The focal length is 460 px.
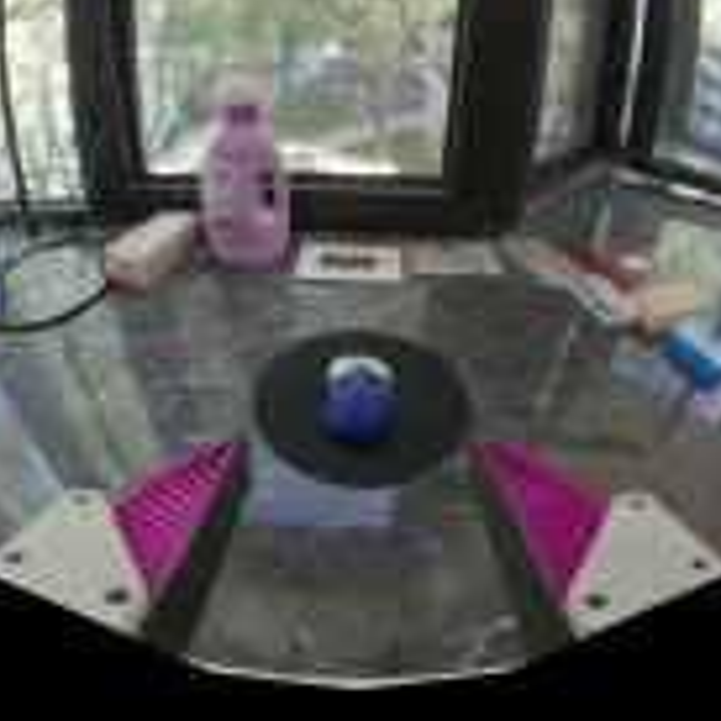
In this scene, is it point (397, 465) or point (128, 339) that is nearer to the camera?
point (397, 465)

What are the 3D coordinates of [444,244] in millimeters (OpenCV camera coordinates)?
(140, -188, 737)

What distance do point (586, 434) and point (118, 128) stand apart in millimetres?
789

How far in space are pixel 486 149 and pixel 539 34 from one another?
20.5 centimetres

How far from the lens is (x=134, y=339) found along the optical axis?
520 mm

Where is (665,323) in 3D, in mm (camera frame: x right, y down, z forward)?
(440, -32, 559)

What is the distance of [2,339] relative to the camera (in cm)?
49.0

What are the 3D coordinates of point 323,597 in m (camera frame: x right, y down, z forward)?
(-0.027, 0.183, 0.316)

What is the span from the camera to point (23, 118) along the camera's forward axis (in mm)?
604

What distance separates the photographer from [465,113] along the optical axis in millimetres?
594

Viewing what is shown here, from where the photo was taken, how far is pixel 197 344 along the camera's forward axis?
524mm

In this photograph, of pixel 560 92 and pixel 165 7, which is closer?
pixel 165 7

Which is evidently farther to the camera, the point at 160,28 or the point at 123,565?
the point at 160,28

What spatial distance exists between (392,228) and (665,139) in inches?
38.66

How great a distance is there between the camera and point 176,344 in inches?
20.44

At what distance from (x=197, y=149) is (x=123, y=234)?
197mm

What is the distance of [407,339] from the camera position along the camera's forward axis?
54.9 cm

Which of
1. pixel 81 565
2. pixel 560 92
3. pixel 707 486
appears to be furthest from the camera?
pixel 560 92

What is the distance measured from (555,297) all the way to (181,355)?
1.685 ft

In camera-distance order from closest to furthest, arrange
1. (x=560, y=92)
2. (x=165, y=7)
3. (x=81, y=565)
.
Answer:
(x=81, y=565), (x=165, y=7), (x=560, y=92)

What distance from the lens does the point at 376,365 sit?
0.497m

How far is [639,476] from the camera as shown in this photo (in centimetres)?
39.3

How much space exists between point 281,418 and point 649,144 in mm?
1271
